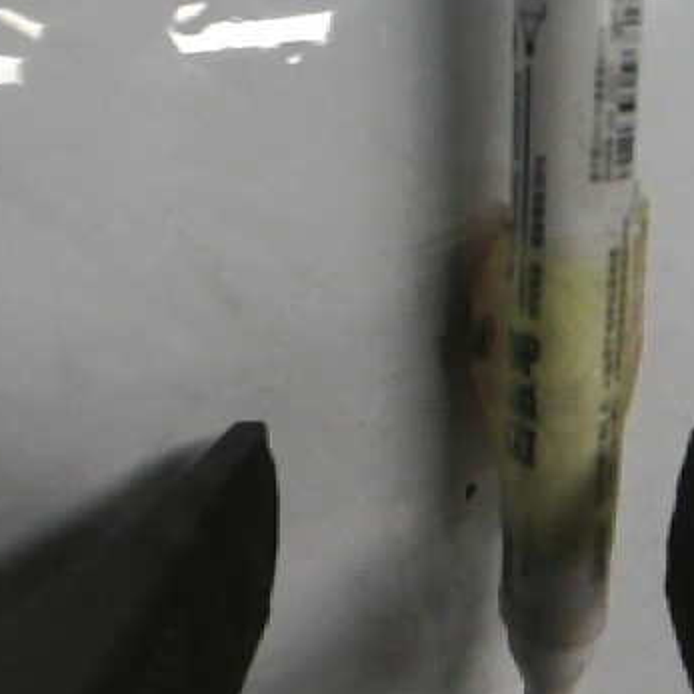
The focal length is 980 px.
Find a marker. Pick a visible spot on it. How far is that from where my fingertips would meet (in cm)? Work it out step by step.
Where the fingertips would meet: pixel (479, 496), depth: about 11.6 cm
Marker: pixel (581, 219), depth: about 11.7 cm
Ahead = object depth - fingertip depth = 11.7 - 11.6 = 0.1 cm
Right of the fingertips: about 1.2 cm
Down from the fingertips: about -3.3 cm
Total distance = sqrt(ahead^2 + right^2 + down^2) = sqrt(0.1^2 + 1.2^2 + (-3.3)^2) = 3.5 cm
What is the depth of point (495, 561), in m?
0.159
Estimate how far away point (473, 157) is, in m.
0.139
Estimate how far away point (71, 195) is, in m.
0.115
